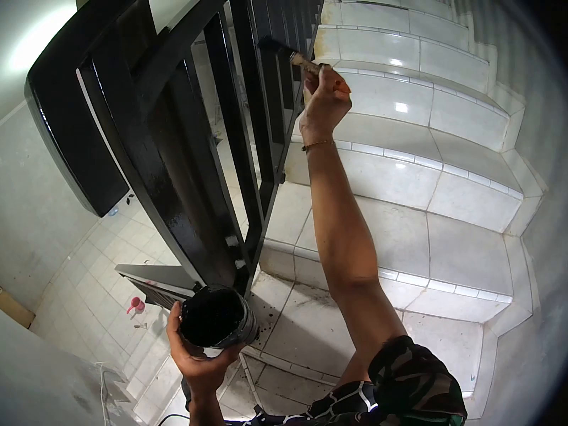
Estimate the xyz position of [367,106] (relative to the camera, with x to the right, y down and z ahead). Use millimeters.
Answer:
(350, -430, 772)

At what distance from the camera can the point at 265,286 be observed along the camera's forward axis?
2.391 feet

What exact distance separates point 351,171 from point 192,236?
1.736 feet

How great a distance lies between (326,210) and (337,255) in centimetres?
6.4

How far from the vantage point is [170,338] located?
0.22m

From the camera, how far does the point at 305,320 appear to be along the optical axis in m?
0.63

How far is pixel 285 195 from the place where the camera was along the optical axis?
0.78m

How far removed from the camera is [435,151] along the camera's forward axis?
56.5 centimetres

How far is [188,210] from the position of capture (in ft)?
1.25

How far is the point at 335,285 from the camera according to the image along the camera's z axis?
29.5cm

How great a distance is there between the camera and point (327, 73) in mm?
276

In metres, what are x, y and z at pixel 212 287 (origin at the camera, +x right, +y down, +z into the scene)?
(-0.093, 0.099, 0.266)

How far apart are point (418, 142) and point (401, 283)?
1.491ft

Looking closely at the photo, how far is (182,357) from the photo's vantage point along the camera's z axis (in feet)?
0.70

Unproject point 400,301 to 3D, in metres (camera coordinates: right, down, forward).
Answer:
(0.381, 0.276, 0.590)
